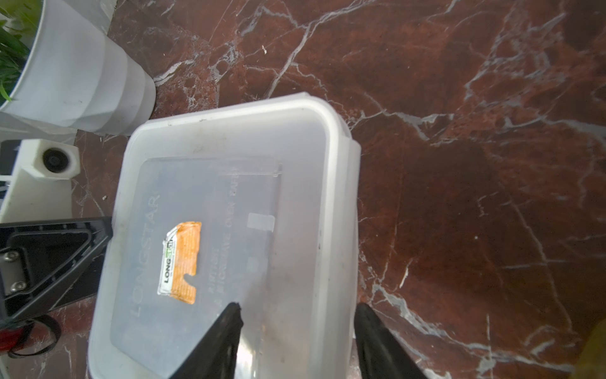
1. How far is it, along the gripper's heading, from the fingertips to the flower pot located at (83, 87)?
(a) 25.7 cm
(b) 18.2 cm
b
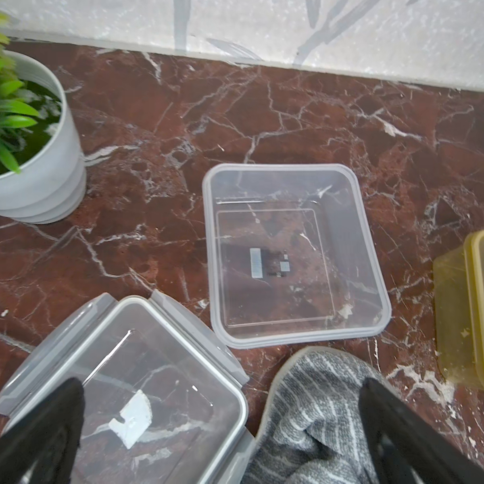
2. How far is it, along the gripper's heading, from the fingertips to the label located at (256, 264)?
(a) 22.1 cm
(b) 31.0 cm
a
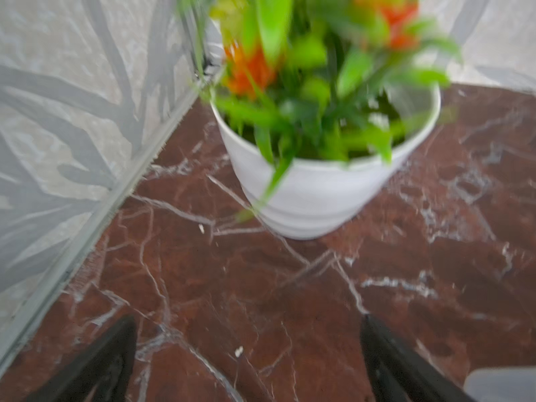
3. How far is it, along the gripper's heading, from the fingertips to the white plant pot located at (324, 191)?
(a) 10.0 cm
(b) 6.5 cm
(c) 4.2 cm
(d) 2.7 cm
c
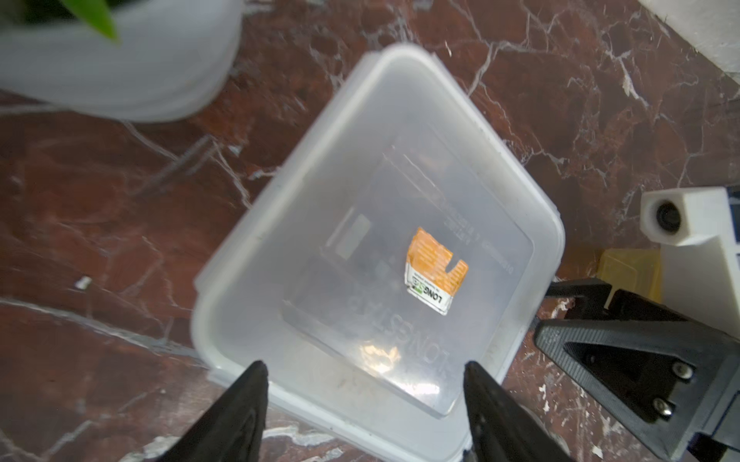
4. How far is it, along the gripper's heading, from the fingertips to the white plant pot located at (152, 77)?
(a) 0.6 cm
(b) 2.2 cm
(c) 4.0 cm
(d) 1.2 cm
c
